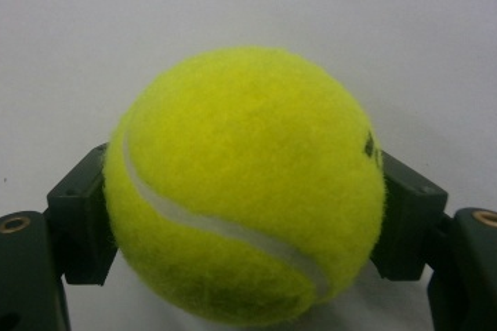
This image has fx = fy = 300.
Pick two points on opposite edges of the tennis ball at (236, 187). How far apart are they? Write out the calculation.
Physical span ≈ 6.1 cm
Edges: (107, 202), (382, 171)
Apparent span = sqrt((382 - 107)^2 + (202 - 171)^2) = 277 px
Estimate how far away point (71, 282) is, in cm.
7.8
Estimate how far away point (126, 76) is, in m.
0.140
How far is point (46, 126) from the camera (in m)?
0.143
